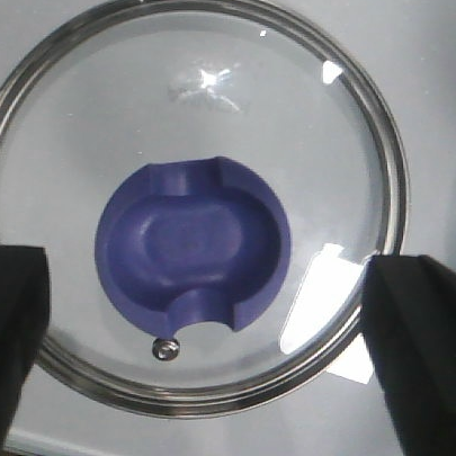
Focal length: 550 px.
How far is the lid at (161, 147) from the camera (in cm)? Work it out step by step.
Actual size ≈ 17.2 cm
Opposite edges: (83, 14), (300, 384)
Apparent size = √((300 - 83)² + (384 - 14)²) = 429 px
Distance = focal length × actual size / apparent size = 550 × 17.2 / 429 = 22.1 cm
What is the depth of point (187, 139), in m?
0.219
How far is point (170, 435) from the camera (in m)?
0.239
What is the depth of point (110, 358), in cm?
23.2
